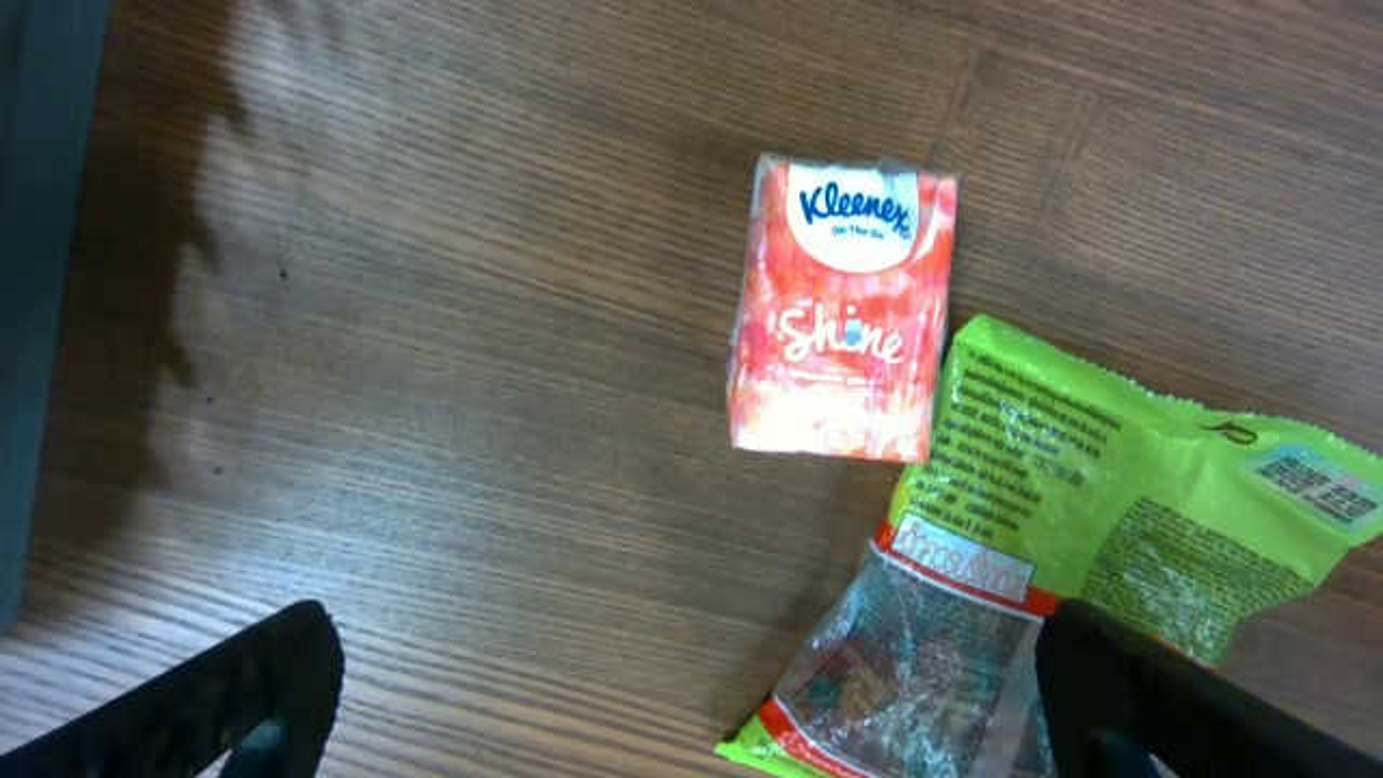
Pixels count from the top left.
Moving the packet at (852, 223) over to the barcode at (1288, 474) requires a horizontal shift in the frame to the right.
In this shot, the vertical image direction of the barcode with respect to the packet is down.
